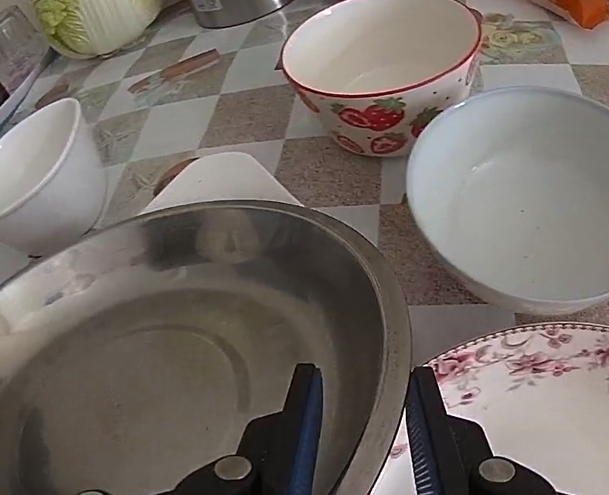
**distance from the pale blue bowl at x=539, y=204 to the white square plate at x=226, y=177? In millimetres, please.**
166 mm.

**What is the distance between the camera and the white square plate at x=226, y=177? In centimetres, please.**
26.1 cm.

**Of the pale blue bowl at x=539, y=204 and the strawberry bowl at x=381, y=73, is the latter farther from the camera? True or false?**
True.

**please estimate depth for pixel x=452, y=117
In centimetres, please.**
20.4 cm.

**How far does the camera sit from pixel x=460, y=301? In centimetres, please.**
21.1 cm.

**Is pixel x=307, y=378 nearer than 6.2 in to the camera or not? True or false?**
True.

